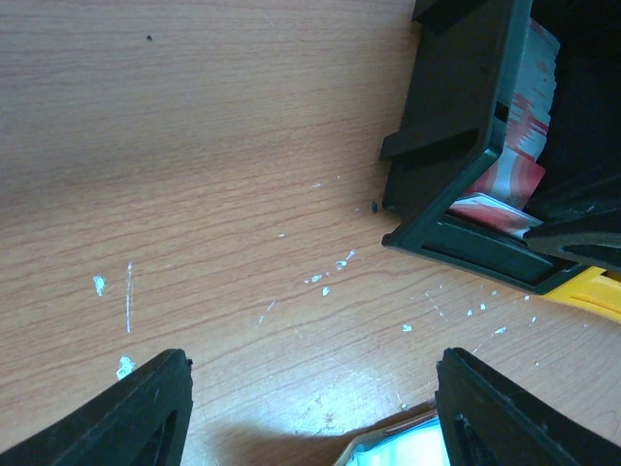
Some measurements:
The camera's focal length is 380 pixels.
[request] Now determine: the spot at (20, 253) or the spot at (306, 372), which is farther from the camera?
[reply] spot at (306, 372)
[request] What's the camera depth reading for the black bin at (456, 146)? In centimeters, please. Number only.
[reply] 16.6
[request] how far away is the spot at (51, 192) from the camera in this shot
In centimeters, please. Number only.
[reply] 15.1
